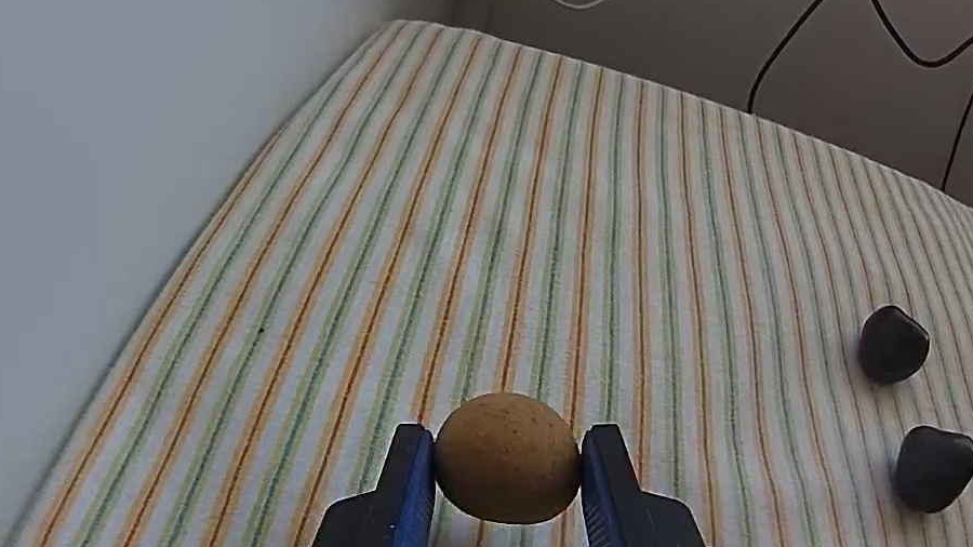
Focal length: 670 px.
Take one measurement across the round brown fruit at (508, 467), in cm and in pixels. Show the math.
Physical size ≈ 2.5 cm
Edges: (508, 392), (508, 523)
Size in pixels = 523 − 392 = 131 px
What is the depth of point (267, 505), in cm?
12.7
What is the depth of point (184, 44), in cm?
13.9
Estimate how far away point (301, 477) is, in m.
0.133
